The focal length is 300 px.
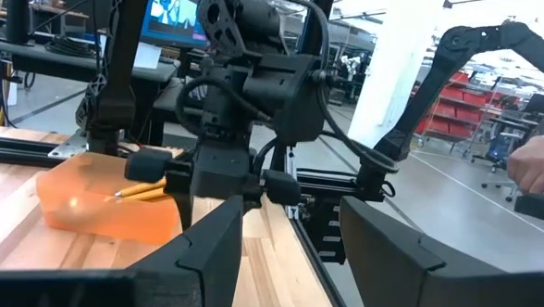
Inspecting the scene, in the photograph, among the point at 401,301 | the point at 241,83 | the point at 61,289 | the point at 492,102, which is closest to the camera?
the point at 61,289

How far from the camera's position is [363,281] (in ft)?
0.284

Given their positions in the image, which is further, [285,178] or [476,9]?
[476,9]

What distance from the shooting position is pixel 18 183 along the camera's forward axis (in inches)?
18.52

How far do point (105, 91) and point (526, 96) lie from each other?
19.381 ft

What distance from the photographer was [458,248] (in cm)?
247.7

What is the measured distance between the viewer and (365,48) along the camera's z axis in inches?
194.72

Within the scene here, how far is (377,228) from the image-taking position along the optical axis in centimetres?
7.9

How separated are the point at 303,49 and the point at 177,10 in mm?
672

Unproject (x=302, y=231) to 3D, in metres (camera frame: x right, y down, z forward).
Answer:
(0.053, 0.139, 0.535)

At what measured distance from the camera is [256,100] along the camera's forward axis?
274mm

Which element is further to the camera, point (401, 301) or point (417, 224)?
point (417, 224)

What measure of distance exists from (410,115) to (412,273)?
26.22 inches

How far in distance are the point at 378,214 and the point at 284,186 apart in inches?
9.48

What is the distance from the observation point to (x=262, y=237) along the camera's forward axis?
48.8 centimetres

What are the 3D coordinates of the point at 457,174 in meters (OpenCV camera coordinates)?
(2.845, 0.328, 4.627)

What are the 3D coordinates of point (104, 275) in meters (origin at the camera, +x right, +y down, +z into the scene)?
(-0.019, 0.014, 0.034)

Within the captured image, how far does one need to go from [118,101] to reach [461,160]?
19.649 ft

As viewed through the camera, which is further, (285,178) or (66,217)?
(66,217)

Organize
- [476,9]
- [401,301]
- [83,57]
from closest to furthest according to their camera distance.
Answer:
[401,301]
[83,57]
[476,9]

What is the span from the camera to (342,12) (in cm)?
492.6

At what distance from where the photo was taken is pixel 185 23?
3.594 ft

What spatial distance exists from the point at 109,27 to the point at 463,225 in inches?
131.89
